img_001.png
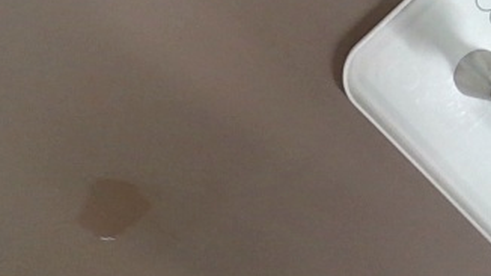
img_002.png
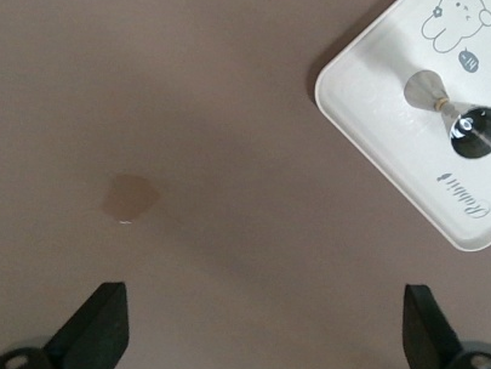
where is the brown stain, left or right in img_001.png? left
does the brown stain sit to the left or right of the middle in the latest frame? left
